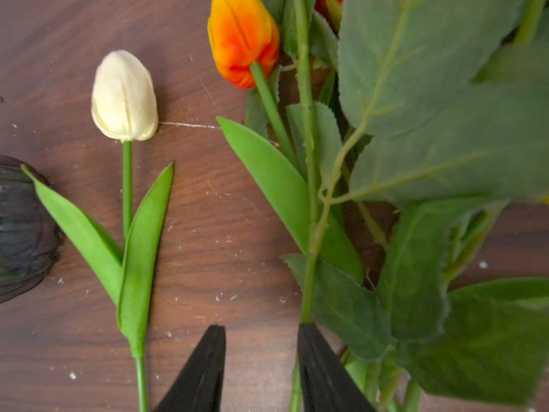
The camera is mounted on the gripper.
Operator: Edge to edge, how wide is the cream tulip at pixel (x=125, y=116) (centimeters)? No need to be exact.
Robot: 4 cm
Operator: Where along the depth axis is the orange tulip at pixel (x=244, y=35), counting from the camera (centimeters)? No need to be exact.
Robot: 10 cm
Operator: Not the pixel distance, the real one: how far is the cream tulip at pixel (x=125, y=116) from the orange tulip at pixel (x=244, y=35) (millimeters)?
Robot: 81 mm
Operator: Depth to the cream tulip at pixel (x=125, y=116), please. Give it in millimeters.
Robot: 135 mm
